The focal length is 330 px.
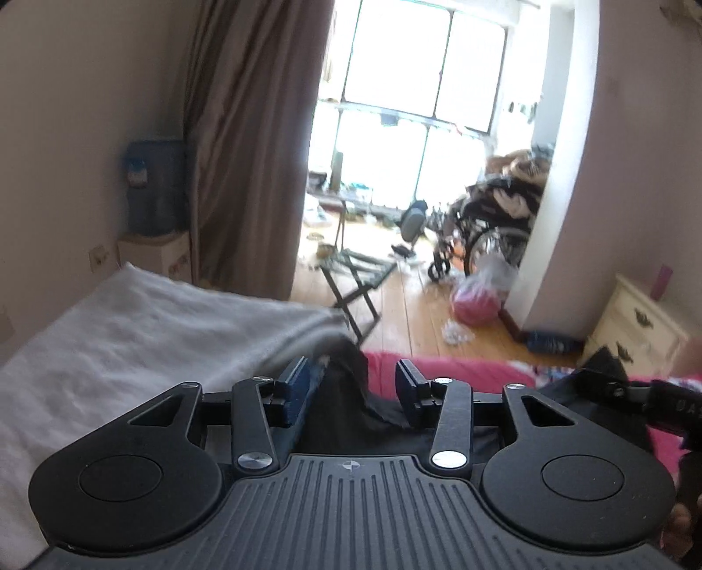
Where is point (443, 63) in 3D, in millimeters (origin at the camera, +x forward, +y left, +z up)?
(2434, -821, 2111)

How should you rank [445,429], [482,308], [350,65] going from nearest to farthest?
1. [445,429]
2. [482,308]
3. [350,65]

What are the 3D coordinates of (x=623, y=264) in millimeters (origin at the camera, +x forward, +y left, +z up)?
(1313, -1425, 141)

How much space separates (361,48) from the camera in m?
2.396

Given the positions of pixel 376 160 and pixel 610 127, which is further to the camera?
pixel 376 160

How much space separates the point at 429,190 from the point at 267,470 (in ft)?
10.017

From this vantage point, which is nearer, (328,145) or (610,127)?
(610,127)

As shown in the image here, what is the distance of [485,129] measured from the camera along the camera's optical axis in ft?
8.762

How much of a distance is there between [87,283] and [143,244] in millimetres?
261

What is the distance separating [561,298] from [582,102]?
1034 mm

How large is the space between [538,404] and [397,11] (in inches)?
134.72

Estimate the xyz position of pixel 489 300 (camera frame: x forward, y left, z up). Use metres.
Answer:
(1.787, -0.777, -0.057)

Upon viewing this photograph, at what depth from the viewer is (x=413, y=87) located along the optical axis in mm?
2553

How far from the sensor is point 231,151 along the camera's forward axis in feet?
3.772

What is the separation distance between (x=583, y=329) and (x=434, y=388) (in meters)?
1.905

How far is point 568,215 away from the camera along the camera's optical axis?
1307 mm

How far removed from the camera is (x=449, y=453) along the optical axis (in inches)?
2.51

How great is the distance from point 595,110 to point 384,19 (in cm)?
222.1

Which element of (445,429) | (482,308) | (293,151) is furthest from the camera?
(482,308)

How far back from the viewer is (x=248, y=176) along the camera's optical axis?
3.960 ft

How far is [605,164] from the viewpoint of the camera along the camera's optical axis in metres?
1.155

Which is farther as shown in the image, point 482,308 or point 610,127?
point 482,308

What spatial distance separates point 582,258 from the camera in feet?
4.488
